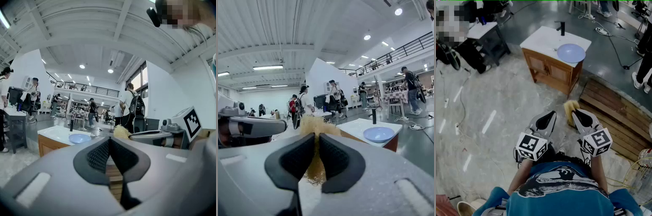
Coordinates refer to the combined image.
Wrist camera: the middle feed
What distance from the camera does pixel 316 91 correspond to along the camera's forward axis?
3841 millimetres

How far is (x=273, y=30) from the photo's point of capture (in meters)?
0.99

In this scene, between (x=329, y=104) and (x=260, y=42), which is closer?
(x=260, y=42)

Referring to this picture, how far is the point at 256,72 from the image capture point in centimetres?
261.7

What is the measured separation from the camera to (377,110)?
3393mm

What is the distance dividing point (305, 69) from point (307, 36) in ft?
6.45

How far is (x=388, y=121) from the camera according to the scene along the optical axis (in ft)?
6.62

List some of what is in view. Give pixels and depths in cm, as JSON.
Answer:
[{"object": "plate", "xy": [379, 133], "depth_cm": 61.5}, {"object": "sponge", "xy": [315, 124], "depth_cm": 12.1}]

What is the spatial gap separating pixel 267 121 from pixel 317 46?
93.78 inches

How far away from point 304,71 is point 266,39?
2329 millimetres

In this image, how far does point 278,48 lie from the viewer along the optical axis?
4.949 ft

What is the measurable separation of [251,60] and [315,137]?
3528 millimetres

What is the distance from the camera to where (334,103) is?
2.83m

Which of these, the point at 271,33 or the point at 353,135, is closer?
the point at 353,135

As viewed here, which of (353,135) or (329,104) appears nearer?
(353,135)

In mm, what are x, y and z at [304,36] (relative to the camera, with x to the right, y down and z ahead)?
(-515, -1826, 1476)

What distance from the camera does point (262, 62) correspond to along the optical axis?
2076 millimetres

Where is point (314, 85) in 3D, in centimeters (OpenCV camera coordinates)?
(-56.4, -113.8, 376.6)
